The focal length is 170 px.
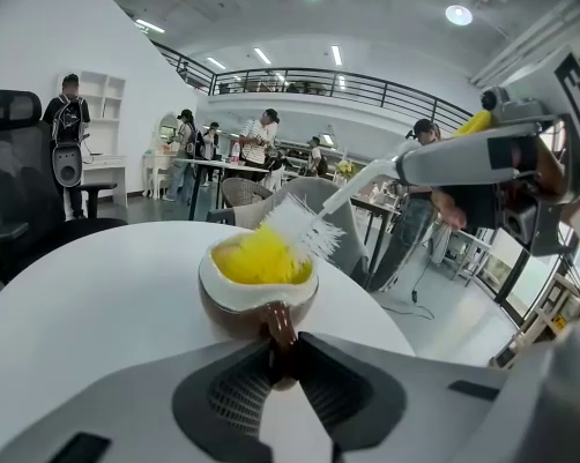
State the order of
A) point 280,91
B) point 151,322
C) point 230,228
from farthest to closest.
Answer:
point 280,91, point 230,228, point 151,322

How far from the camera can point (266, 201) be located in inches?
27.36

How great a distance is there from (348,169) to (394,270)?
1.054 metres

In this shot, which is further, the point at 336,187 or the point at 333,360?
the point at 336,187

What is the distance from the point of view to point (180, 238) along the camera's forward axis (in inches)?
10.44

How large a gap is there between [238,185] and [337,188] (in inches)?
29.64

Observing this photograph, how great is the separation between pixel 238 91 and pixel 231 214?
19.072ft

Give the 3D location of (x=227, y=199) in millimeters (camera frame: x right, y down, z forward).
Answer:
(-342, -181, 917)

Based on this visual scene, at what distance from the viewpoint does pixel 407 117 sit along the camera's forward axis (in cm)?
316.2

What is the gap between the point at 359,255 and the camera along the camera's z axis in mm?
479

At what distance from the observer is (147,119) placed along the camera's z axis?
6.885 ft

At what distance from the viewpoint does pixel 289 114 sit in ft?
13.622

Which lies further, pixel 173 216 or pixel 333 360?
pixel 173 216

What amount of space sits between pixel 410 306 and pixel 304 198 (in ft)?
5.023

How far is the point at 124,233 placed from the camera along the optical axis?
22.3 cm

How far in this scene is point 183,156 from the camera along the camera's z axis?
249.6 cm

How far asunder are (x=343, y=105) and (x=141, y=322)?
4.728 metres

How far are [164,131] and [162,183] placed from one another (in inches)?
38.33

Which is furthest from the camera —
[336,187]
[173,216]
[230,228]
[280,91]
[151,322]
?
[280,91]

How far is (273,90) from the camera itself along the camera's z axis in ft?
13.727

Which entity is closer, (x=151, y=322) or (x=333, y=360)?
(x=333, y=360)

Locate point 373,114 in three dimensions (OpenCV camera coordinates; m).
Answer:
(1.896, -2.687, 3.421)

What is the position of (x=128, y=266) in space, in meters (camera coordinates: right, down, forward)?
(-0.215, 0.042, 0.179)
